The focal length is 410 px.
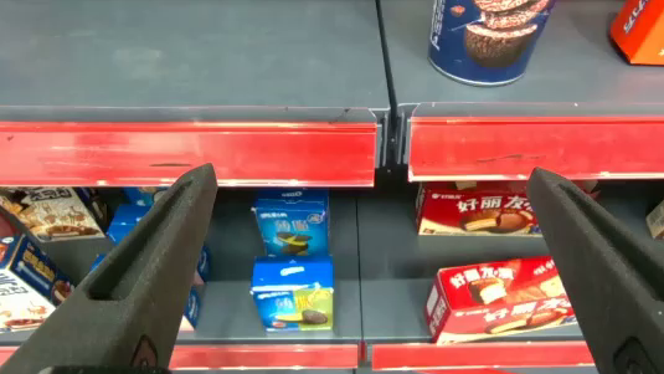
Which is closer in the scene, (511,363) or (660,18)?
(660,18)

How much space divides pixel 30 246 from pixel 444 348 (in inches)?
21.54

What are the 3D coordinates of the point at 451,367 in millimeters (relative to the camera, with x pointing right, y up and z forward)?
(166, -251, 555)

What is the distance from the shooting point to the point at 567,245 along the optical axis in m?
0.100

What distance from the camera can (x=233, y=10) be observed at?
32.0 cm

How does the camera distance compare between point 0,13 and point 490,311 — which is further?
point 490,311

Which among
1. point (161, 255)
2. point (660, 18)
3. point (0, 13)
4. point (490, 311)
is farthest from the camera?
point (490, 311)

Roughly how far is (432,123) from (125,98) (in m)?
0.185

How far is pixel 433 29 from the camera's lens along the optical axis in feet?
0.809

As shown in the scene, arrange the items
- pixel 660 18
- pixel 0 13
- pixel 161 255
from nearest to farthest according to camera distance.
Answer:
pixel 161 255, pixel 660 18, pixel 0 13

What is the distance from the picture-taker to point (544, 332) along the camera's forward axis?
52.8cm

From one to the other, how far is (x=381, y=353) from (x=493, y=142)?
40.6cm

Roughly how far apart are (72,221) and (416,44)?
23.46 inches

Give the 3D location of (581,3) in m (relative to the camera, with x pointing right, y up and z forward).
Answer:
(0.194, 0.143, 0.309)

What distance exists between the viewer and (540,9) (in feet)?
0.704

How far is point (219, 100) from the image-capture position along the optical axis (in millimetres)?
246

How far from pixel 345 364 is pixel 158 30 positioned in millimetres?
479

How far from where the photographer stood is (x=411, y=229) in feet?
2.146

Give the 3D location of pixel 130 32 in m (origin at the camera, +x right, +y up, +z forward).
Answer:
(-0.147, 0.113, 0.303)

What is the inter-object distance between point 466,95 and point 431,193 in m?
0.347

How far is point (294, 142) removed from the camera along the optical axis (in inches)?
9.53

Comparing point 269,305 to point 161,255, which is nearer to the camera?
point 161,255

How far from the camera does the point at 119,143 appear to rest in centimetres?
24.5
